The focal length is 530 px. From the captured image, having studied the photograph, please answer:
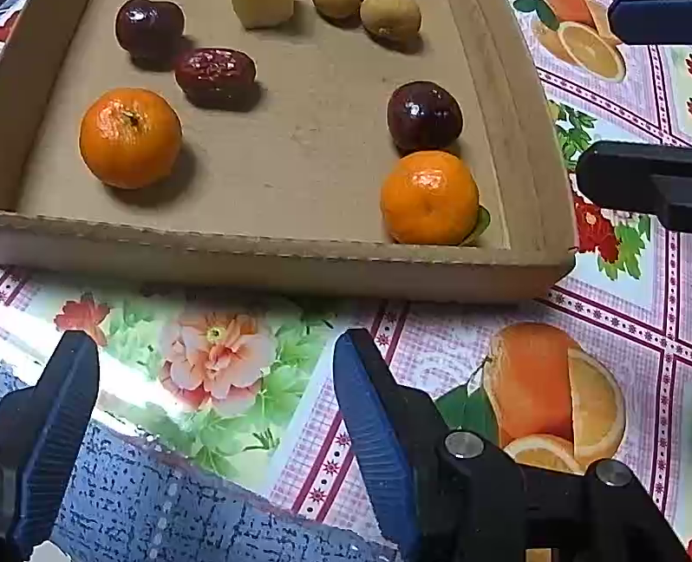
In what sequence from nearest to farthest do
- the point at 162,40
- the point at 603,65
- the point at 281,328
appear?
the point at 281,328 < the point at 162,40 < the point at 603,65

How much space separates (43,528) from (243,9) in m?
0.215

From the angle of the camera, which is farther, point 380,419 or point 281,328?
point 281,328

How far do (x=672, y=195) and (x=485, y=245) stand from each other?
100 millimetres

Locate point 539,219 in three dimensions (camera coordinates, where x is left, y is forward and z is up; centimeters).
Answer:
(-7.2, 18.8, 2.0)

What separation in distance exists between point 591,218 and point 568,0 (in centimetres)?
16.7

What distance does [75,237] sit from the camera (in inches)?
5.35

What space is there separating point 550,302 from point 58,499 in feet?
0.588

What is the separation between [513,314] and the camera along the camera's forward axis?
0.195 metres

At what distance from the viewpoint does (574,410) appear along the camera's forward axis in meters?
0.179

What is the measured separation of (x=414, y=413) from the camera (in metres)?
0.095

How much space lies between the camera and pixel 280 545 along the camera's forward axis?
0.478 feet

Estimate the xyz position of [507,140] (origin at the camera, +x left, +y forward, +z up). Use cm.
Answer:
(-7.0, 21.3, 5.6)

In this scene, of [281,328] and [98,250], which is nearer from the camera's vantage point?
[98,250]

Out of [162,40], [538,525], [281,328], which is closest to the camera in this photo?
[538,525]

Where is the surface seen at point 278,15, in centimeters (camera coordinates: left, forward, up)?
(2.6, 21.7, 11.8)

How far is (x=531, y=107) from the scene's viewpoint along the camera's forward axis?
7.83 inches

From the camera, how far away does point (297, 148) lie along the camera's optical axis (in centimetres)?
20.1

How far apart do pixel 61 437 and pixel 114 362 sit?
74 millimetres

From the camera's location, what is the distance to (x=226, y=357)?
166mm

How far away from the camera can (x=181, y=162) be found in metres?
0.189

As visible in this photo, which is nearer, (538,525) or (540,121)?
(538,525)

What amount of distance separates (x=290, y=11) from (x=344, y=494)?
0.649ft
